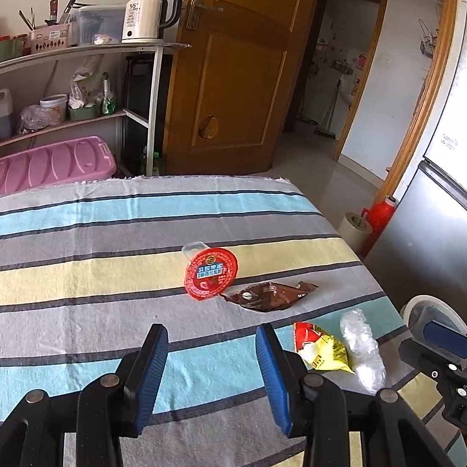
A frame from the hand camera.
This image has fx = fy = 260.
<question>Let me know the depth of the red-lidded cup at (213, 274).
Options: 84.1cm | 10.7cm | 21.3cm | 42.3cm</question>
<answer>21.3cm</answer>
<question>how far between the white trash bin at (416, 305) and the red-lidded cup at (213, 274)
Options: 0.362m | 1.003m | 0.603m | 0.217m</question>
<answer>0.362m</answer>
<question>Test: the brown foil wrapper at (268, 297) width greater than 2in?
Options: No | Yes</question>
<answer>No</answer>
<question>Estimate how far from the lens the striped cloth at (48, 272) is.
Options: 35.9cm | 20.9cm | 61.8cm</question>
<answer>20.9cm</answer>
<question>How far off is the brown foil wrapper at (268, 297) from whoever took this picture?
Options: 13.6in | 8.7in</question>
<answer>8.7in</answer>
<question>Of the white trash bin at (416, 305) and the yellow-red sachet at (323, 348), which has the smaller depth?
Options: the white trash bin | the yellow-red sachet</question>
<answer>the yellow-red sachet</answer>
